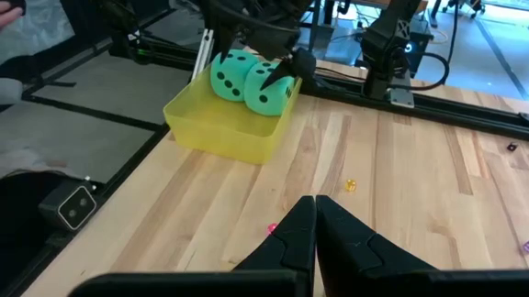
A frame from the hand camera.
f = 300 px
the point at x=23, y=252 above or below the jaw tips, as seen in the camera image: below
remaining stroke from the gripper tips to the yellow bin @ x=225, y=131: 35.6 centimeters
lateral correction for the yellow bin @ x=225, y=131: left
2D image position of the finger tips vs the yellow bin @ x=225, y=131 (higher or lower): lower
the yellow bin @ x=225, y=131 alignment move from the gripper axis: left by 11.5 centimeters, down by 6.3 centimeters
